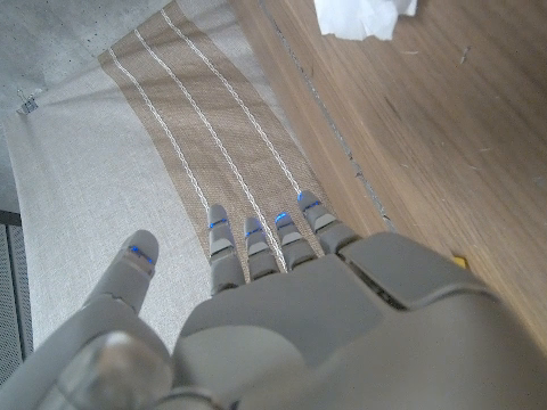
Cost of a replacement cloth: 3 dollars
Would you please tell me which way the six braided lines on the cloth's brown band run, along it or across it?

Along it, but there are three lines.

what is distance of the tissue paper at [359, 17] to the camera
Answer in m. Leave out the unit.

0.185

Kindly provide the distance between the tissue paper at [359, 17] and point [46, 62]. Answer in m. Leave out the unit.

1.068

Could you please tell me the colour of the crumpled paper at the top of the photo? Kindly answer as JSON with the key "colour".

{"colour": "white"}

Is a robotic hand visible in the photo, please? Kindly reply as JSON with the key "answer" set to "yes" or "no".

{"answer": "yes"}

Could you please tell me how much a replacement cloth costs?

A replacement cloth costs 3 dollars.

